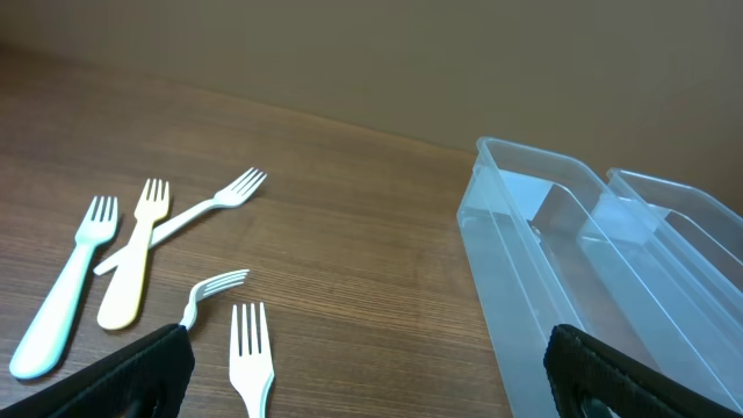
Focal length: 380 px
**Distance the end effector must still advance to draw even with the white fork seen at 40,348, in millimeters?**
approximately 87 millimeters

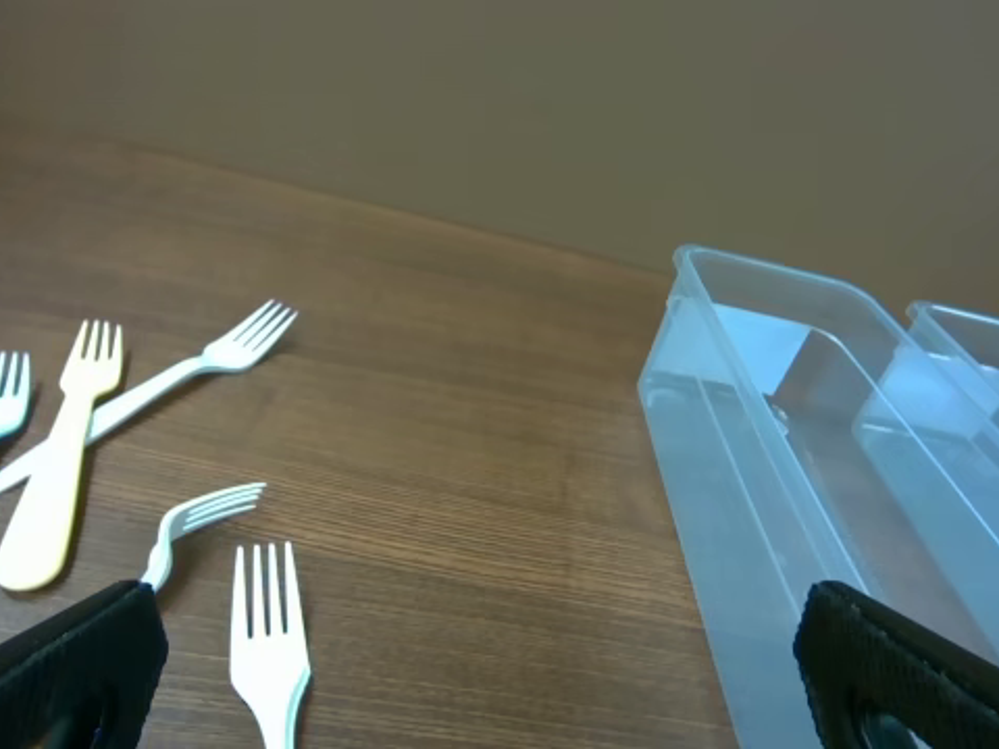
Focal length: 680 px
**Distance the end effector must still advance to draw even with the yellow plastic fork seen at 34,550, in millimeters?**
approximately 124 millimeters

